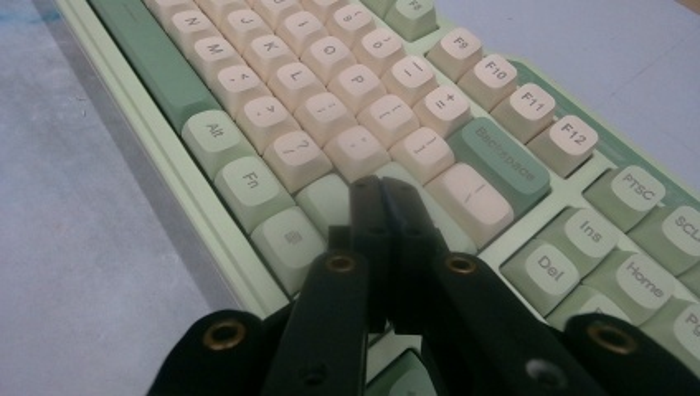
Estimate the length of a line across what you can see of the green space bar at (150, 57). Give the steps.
Physical span ≈ 1.7 cm
Opposite edges: (134, 68), (173, 42)
Span in the image = √((173 − 134)² + (68 − 42)²) = 47 px
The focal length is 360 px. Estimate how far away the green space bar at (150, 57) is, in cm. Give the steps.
Depth = focal length × physical span / span in the image = 360 × 1.7 / 47 = 13.0 cm
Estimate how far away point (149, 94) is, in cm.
13.4
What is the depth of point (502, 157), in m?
0.12
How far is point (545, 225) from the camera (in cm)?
12.1
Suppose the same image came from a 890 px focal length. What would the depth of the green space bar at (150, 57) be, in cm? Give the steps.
Depth = focal length × physical span / span in the image = 890 × 1.7 / 47 = 32.2 cm
